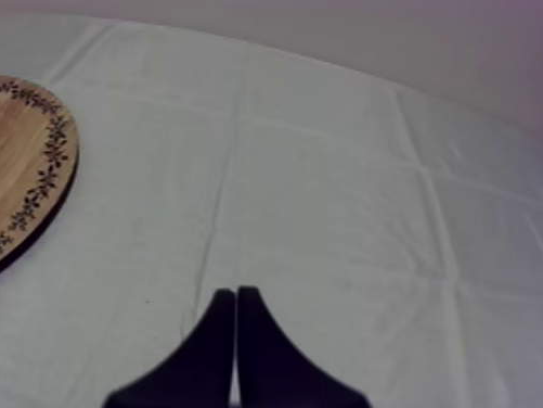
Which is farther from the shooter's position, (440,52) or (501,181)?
(440,52)

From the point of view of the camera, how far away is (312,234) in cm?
36.8

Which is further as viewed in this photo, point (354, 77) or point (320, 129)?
point (354, 77)

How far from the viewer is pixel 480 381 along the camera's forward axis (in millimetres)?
298

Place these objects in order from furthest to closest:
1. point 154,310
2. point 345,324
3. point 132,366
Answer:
point 345,324 → point 154,310 → point 132,366

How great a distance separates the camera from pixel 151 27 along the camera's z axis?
571 mm

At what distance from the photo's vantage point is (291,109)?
500 millimetres

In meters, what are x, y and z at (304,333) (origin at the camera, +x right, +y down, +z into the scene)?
(0.024, 0.095, 0.298)

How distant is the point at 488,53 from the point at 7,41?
72.7 cm

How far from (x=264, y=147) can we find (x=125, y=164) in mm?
145

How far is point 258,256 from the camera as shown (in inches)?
13.23

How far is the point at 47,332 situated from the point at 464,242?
1.302 feet

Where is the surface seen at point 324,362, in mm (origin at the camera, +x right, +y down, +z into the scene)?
(39, 113, 285)

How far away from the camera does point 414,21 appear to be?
564mm

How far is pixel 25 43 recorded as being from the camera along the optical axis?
0.48 meters

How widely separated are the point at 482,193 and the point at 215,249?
1.157 feet

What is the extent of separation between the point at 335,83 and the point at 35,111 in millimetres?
395

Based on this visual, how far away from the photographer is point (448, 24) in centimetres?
56.2

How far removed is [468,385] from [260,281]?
0.634 ft

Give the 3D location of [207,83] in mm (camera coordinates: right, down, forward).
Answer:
(-77, -147, 495)

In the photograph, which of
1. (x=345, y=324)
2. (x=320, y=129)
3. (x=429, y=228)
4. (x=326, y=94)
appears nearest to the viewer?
(x=345, y=324)

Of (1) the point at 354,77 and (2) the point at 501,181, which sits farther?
(1) the point at 354,77

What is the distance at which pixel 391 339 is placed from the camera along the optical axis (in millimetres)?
311
